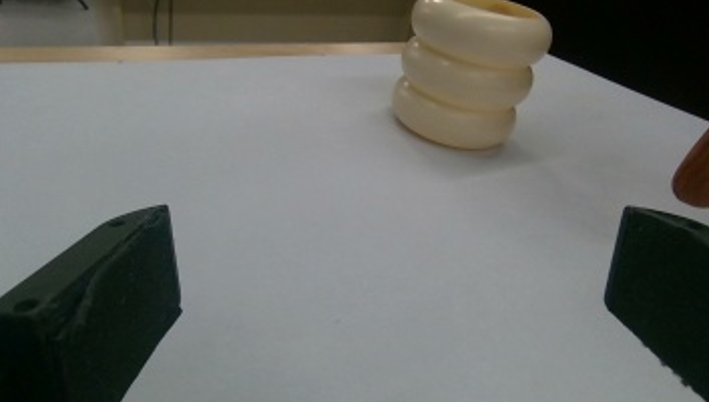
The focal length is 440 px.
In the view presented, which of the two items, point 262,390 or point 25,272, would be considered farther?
point 25,272

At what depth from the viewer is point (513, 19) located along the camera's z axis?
0.969 feet

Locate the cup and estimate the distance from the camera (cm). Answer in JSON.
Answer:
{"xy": [475, 67], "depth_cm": 31.1}

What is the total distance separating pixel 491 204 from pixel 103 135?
0.833 feet

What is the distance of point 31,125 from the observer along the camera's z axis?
268 millimetres

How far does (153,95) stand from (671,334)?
0.344 meters

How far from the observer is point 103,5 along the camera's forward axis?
56.34 inches

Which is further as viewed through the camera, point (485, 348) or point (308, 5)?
point (308, 5)

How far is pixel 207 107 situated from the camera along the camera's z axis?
0.330 metres

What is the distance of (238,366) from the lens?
162mm

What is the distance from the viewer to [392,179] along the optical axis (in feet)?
0.961

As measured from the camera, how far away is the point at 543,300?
0.222 meters

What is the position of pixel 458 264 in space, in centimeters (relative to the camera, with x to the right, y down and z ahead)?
(5.6, 3.4, 23.3)

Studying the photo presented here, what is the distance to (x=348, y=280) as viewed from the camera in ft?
0.687

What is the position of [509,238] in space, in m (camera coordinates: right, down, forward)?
(0.092, 0.022, 0.261)

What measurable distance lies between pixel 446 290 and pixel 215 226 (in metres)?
0.121

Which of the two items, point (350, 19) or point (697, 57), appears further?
point (350, 19)

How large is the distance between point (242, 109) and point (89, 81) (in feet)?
0.388
